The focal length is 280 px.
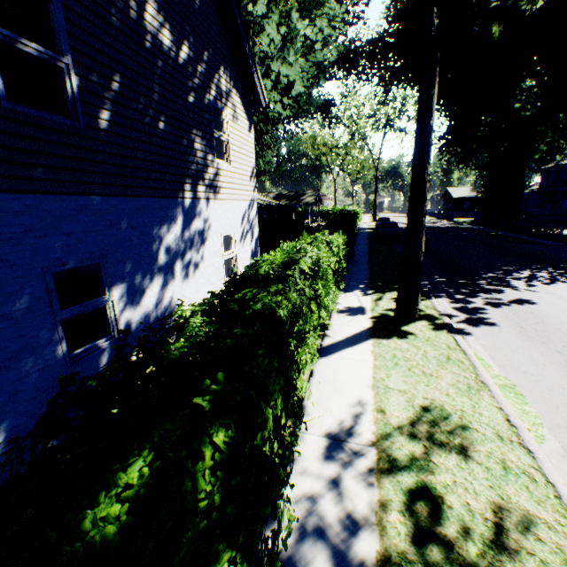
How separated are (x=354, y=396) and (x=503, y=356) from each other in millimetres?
3858

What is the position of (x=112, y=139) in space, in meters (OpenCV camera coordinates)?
(-2.87, -2.41, 4.74)

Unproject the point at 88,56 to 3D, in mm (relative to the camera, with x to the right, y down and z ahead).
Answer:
(-2945, -3425, 4273)

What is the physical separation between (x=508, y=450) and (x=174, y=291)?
6444 millimetres

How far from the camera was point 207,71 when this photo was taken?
290 inches

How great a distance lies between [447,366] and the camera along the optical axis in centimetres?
569

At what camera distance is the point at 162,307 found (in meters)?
6.14

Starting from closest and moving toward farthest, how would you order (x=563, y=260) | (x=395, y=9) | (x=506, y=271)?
(x=506, y=271) → (x=563, y=260) → (x=395, y=9)

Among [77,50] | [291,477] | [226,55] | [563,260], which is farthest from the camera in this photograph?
[563,260]

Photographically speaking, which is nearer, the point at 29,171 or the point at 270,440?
the point at 270,440

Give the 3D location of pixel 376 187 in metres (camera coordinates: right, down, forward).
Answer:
(17.23, -17.89, 52.75)

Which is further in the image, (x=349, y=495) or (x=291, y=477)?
(x=291, y=477)

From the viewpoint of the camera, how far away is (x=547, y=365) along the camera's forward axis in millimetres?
5832

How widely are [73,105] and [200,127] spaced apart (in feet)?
11.4

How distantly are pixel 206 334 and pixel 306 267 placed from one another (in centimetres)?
370

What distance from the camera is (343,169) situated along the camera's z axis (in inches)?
2569

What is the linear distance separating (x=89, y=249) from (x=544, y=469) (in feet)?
22.6

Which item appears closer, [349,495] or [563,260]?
[349,495]

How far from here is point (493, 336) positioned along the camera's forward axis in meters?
7.17

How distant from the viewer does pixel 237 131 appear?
9195mm

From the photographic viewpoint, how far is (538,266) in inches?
574

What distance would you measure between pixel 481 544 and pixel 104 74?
7.77 m

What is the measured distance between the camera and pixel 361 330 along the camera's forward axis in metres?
7.41
